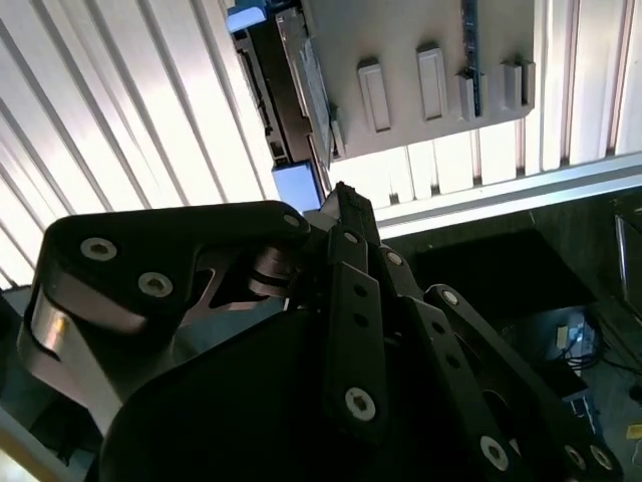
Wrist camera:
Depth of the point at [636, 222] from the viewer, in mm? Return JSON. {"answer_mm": 1049}
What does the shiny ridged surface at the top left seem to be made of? It seems to be made of metal, perhaps aluminium.
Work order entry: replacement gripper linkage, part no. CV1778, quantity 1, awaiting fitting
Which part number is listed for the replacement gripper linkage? The part number listed is CV1778.
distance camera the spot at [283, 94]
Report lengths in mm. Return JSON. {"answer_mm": 188}
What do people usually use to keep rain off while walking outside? An umbrella
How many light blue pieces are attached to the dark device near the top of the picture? There are two light blue pieces.
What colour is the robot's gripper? Mostly black
